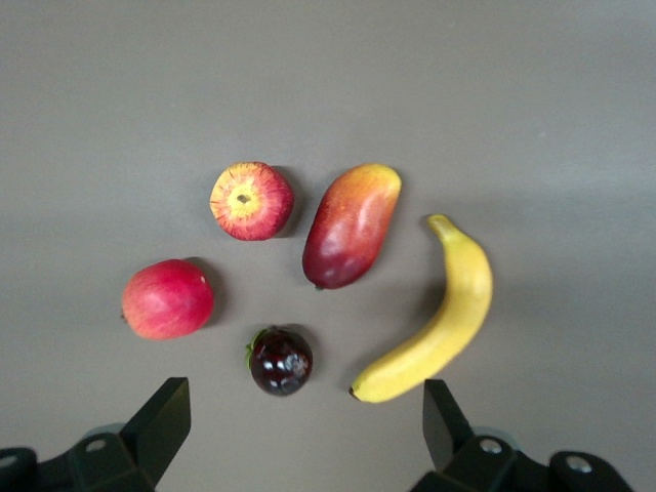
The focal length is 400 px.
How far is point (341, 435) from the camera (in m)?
0.412
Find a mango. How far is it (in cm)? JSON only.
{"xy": [352, 224], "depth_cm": 33.2}
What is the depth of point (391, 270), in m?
0.388
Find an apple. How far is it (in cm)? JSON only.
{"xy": [251, 201], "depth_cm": 33.3}
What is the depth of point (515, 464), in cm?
9.9
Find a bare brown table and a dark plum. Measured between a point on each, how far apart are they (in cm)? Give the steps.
Bare brown table: pixel (328, 81), depth ≈ 37.5 cm
Dark plum: pixel (282, 360), depth ≈ 35.8 cm
Gap across the image ≈ 26.2 cm
Depth gap = 37.5 − 35.8 = 1.7 cm
Distance = √(gap across the image² + depth gap²) = √(26.2² + 1.7²) = 26.3 cm
